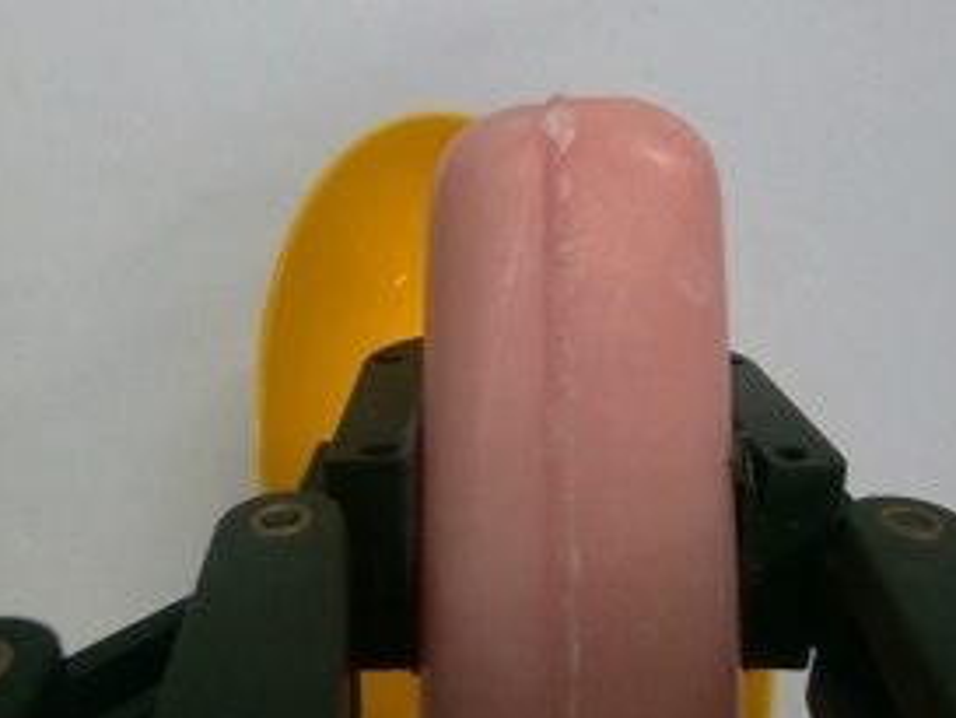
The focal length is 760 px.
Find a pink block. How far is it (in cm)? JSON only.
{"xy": [579, 534], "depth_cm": 7.5}
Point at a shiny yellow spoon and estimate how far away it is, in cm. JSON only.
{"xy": [348, 299], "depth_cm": 13.3}
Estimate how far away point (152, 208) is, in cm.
18.4
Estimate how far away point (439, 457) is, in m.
0.082
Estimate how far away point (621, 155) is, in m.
0.083
